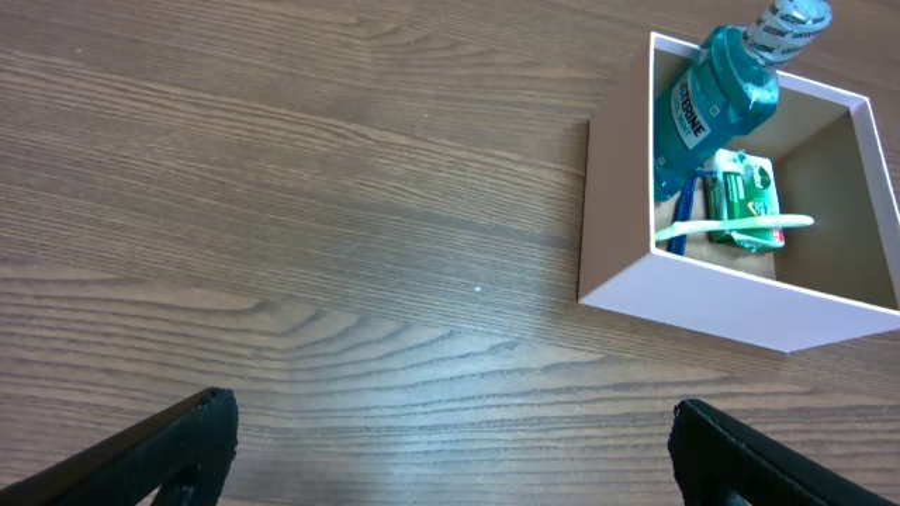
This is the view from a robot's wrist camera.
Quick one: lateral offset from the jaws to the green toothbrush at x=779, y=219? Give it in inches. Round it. right by 11 inches
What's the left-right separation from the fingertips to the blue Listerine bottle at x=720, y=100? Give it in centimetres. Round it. right by 18 centimetres
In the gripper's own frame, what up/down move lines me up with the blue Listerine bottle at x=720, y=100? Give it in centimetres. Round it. up by 3 centimetres
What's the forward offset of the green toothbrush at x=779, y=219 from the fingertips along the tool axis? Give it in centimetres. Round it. 27 centimetres
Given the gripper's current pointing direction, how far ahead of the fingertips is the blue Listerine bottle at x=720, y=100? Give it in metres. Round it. 0.24 metres
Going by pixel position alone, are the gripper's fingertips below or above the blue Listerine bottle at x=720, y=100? below
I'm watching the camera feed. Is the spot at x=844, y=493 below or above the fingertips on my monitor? below
